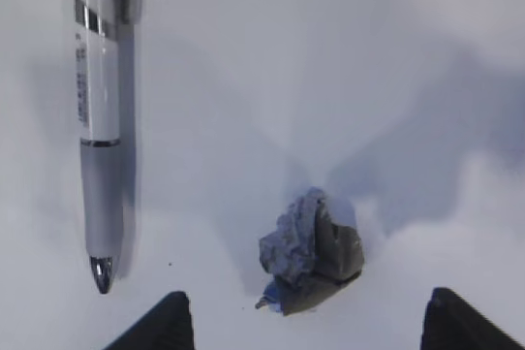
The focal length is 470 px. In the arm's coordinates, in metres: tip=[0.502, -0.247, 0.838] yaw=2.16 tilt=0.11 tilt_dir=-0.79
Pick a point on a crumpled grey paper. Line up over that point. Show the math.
Crumpled grey paper: pixel (309, 250)
Going straight down, the gripper lands at: (310, 258)
Error right in the picture ~ -0.001 m
Error up in the picture ~ 0.001 m
Picture right, in the arm's axes = (cos(yaw), sin(yaw)) = (cos(2.16), sin(2.16)) = (-0.556, 0.831)
Picture up, in the arm's axes = (-sin(yaw), cos(yaw)) = (-0.831, -0.556)
Move = error right * picture right + error up * picture up = -0.001 * (-0.556, 0.831) + 0.001 * (-0.831, -0.556) = (0.000, -0.001) m
New position = tip + move = (0.502, -0.247) + (0.000, -0.001) = (0.502, -0.248) m
Length of the move = sqrt(0.000**2 + (-0.001)**2) = 0.001 m
Lined up to begin with (within 0.02 m)? 0.001 < 0.02, so yes
